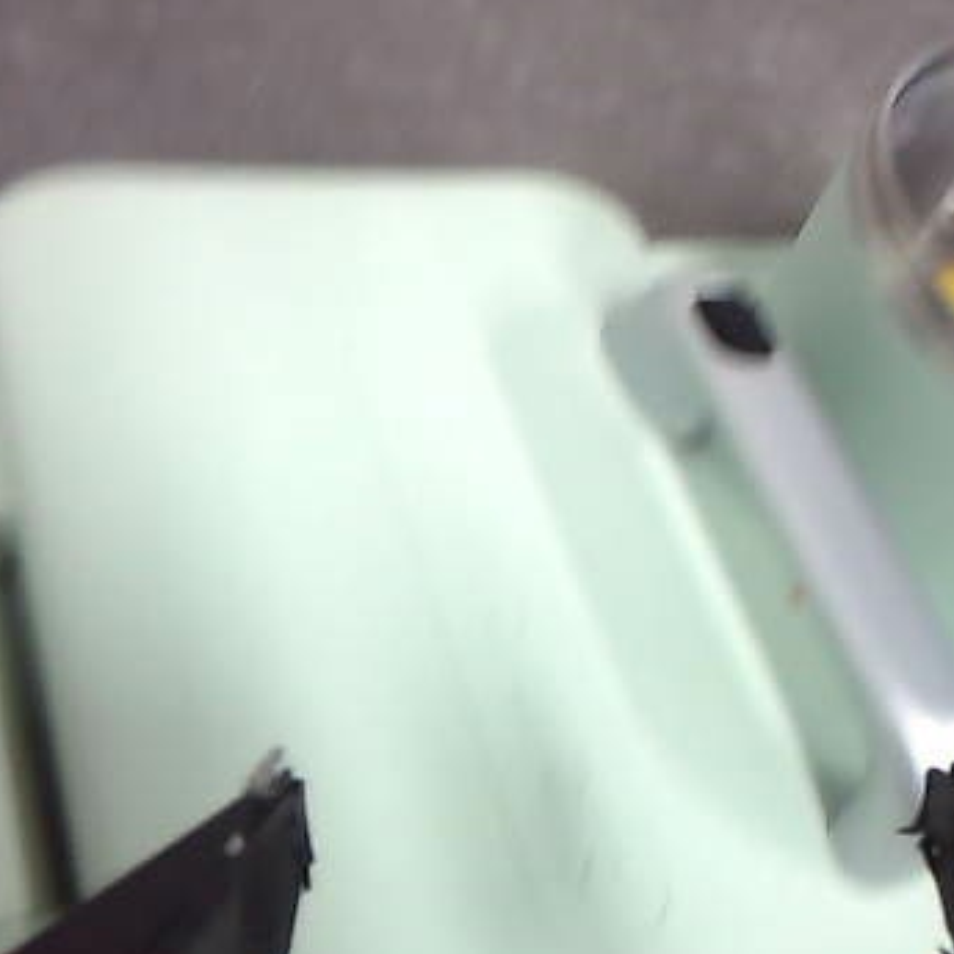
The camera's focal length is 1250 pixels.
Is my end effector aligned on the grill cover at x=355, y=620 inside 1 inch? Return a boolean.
false
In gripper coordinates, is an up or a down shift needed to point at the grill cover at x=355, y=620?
down
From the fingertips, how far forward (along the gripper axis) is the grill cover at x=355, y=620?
around 4.6 inches
